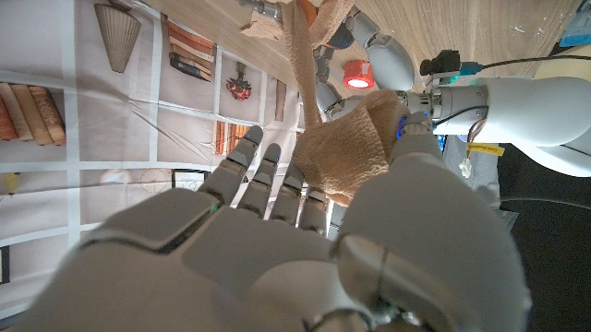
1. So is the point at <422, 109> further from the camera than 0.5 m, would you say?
No.
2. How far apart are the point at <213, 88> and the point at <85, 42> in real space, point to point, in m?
0.278 m.
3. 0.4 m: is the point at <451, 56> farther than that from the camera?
No.
